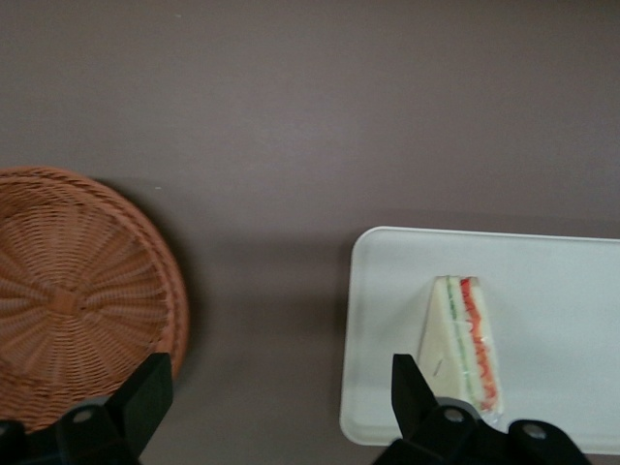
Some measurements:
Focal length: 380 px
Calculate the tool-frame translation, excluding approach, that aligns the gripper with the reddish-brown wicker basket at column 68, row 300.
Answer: Go 10.2 inches left and 2.4 inches down.
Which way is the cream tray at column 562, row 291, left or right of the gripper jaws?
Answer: My answer: right.
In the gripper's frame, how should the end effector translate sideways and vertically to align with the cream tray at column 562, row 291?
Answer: Move 12.0 inches right and 2.2 inches down.
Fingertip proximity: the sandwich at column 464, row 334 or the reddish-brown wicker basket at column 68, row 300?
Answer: Closer one's the sandwich.
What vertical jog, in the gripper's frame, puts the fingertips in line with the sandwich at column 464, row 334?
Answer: Go 3.3 inches down.
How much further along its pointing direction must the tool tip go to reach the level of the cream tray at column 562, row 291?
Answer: That'd be 10.5 inches.
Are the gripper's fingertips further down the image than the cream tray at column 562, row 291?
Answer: Yes.
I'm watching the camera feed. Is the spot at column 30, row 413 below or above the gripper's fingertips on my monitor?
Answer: The spot at column 30, row 413 appears below the gripper's fingertips in the photo.
